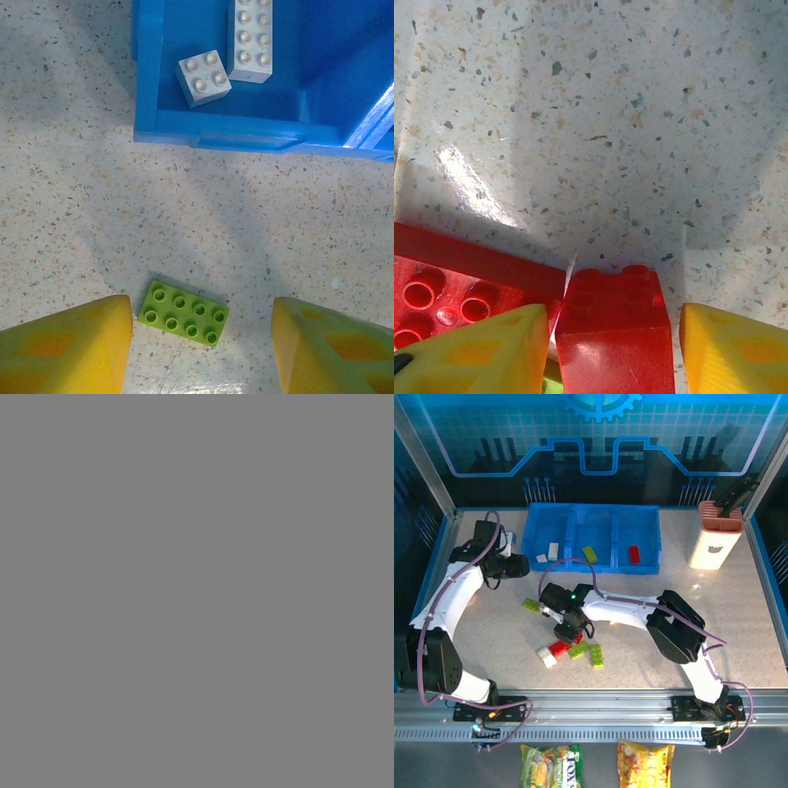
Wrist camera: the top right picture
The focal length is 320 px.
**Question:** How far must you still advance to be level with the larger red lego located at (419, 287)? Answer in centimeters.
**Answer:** 0.9 centimeters.

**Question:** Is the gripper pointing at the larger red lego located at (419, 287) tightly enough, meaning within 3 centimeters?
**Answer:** No.

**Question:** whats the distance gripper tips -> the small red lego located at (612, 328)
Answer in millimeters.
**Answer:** 8 millimeters.

